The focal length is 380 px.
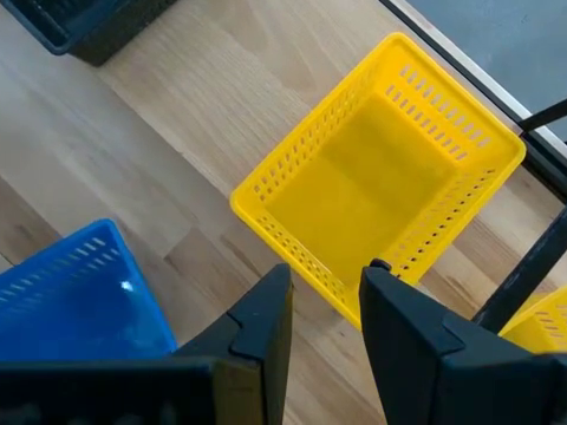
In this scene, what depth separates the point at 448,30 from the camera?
1.114 m

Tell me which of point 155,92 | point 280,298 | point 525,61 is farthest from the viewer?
point 525,61

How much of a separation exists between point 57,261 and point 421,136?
0.963ft

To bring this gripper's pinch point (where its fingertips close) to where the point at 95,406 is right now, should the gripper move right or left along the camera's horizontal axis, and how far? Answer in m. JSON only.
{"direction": "left", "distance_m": 0.030}

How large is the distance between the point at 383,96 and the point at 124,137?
8.48 inches

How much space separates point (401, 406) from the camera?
7.5 cm

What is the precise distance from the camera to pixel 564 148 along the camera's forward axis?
0.333 meters

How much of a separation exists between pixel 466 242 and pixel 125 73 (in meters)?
0.313

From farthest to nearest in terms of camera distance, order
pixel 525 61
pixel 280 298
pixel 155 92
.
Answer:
1. pixel 525 61
2. pixel 155 92
3. pixel 280 298

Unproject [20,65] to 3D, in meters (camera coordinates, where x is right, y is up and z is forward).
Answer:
(-0.221, 0.124, 0.323)

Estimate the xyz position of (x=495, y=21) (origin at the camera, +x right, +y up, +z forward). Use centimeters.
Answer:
(63.8, 57.5, 113.0)

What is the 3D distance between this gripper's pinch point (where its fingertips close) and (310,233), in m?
0.180

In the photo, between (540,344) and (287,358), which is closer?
(287,358)

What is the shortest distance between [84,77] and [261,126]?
164 millimetres

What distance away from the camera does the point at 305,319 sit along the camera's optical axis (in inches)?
12.73

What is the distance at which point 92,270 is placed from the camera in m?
0.312

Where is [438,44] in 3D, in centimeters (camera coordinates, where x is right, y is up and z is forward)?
(13.3, 14.4, 32.4)

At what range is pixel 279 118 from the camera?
0.959 ft

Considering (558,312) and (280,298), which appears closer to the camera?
(280,298)

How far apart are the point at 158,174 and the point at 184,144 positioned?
0.170 feet

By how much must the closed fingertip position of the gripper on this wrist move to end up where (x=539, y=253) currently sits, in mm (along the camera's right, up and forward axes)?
(89, 3, 40)

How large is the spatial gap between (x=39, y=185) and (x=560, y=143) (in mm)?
450

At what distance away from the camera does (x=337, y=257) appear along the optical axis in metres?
0.288

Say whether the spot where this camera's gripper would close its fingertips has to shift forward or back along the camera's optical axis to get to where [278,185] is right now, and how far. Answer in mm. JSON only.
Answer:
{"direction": "forward", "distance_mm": 166}

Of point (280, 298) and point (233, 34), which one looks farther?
point (233, 34)

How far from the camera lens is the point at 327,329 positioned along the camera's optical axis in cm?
32.4

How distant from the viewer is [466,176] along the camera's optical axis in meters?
0.274
